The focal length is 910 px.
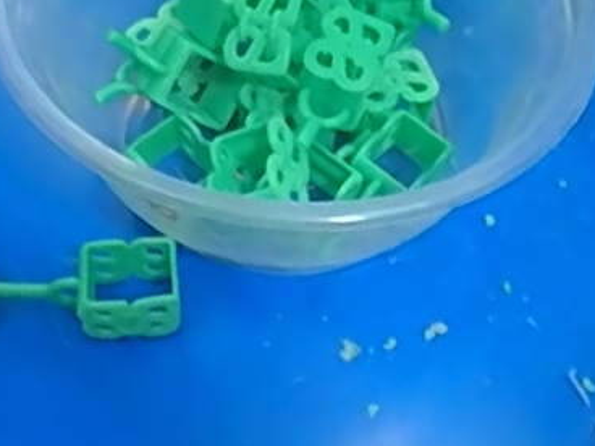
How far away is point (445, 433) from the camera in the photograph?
211mm

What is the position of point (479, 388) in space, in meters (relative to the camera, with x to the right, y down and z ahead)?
(0.043, 0.039, 0.218)

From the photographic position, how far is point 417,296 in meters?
0.229

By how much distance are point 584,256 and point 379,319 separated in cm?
5.8

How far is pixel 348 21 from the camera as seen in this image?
223 mm

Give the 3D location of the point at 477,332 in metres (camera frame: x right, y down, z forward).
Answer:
(0.044, 0.027, 0.225)

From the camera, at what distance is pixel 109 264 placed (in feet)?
0.720

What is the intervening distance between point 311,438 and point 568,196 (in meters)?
0.100

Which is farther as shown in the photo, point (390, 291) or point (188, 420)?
point (390, 291)

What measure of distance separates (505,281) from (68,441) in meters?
0.114

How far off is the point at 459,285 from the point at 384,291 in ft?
0.064

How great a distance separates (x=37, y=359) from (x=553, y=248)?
0.134 metres

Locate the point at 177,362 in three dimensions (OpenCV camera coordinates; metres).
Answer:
(-0.029, 0.033, 0.216)

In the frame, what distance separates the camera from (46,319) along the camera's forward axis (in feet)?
0.716

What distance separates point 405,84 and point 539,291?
0.207 feet

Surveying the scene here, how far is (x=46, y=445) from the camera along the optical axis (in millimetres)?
202

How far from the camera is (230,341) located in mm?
220

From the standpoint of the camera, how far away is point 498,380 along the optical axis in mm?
219

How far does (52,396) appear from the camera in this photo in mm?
209
